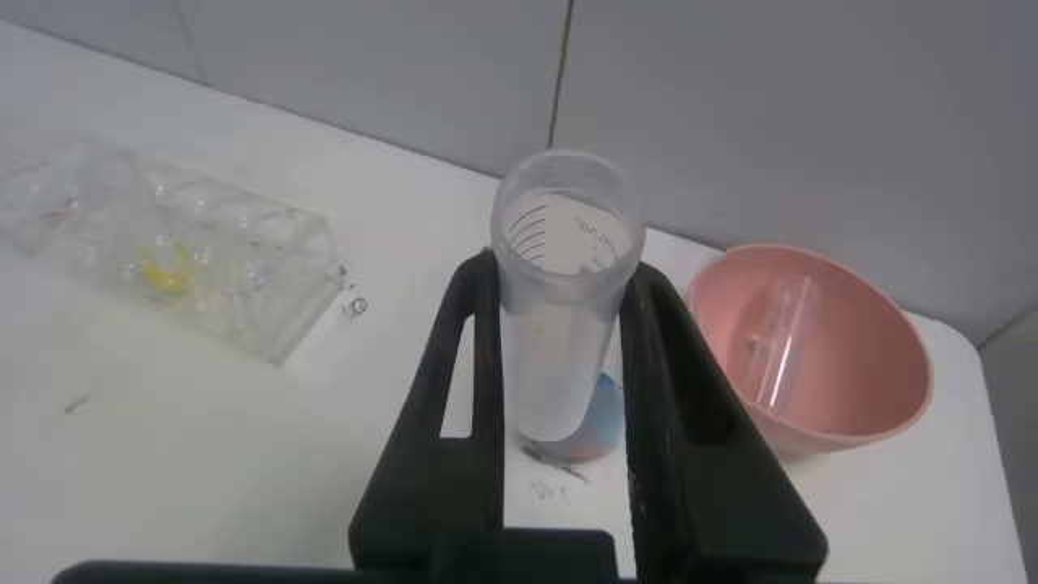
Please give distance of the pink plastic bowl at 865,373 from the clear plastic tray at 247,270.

42.2 cm.

